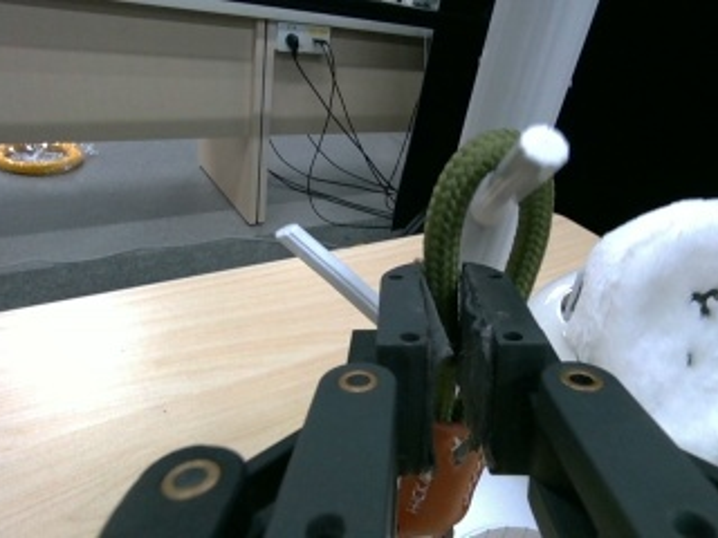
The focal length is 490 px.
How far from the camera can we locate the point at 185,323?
0.340m

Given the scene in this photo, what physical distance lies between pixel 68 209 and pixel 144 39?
2.029ft

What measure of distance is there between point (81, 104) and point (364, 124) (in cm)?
78.5

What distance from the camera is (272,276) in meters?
0.401

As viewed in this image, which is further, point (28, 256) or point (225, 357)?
point (28, 256)

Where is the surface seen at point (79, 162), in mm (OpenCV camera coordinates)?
(-965, -371, 1779)

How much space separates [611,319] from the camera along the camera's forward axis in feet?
0.642

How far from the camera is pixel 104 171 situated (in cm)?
176.1

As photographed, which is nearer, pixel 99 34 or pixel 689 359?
pixel 689 359

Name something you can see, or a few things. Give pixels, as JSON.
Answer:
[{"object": "white peg", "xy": [526, 155]}]

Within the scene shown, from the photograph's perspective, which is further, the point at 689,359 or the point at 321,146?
the point at 321,146

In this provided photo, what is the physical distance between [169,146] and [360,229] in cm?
91.3

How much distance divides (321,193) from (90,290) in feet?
2.788

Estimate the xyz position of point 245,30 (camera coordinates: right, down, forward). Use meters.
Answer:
(-0.288, -0.614, 1.276)

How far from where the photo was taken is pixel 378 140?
1.644 m

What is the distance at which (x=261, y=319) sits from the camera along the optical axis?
35.5 centimetres

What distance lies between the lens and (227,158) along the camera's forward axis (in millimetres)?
1655

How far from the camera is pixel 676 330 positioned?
8.25 inches
